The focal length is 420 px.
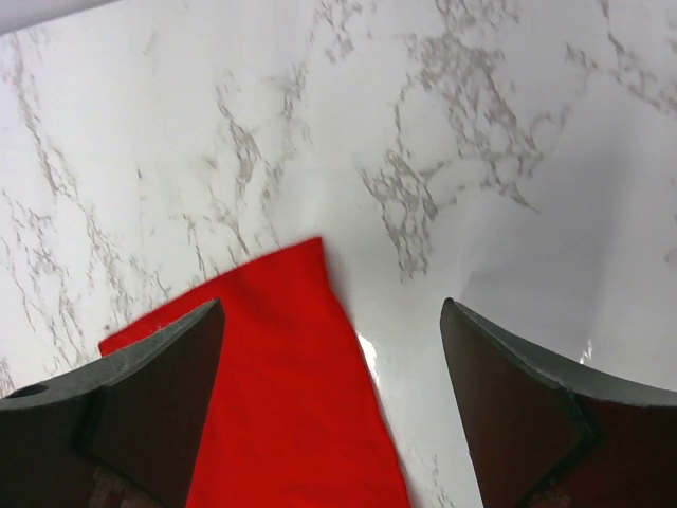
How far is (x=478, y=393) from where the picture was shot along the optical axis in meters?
0.113

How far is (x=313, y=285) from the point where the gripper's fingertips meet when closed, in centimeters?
3.8

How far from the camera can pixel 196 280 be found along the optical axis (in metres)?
0.215

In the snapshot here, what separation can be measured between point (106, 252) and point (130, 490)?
7.46 inches

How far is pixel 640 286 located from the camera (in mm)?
136

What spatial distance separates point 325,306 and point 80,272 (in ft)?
0.551

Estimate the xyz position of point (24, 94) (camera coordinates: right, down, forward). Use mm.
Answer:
(-196, -101, 257)

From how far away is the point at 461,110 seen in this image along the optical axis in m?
0.153

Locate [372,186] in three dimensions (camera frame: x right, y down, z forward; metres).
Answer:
(0.015, -0.028, 0.171)

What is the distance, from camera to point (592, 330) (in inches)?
5.63

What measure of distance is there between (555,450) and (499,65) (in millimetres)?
127

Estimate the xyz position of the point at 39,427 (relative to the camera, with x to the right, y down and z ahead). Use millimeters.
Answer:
(-43, 25, 59)

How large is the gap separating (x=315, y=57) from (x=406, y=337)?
124 mm

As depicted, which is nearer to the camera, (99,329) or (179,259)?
(179,259)

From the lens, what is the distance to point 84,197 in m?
0.244

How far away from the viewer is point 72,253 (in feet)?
0.835

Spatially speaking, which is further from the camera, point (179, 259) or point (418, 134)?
point (179, 259)

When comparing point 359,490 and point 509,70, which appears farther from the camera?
point 359,490

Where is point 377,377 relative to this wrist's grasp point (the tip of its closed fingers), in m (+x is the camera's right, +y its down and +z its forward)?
(0.019, 0.032, 0.030)

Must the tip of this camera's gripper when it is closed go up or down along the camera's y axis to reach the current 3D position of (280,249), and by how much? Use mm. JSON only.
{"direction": "up", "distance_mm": 23}

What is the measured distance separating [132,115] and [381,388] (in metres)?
0.190

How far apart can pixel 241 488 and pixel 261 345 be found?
0.080 m

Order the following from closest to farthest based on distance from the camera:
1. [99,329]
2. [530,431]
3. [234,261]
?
[530,431], [234,261], [99,329]

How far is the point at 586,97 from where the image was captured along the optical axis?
0.137 m

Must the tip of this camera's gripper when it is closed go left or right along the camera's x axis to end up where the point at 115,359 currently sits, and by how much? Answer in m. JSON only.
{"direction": "left", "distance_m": 0.049}

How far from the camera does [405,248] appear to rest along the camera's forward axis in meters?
0.168

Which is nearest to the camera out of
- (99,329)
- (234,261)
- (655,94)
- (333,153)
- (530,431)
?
(530,431)
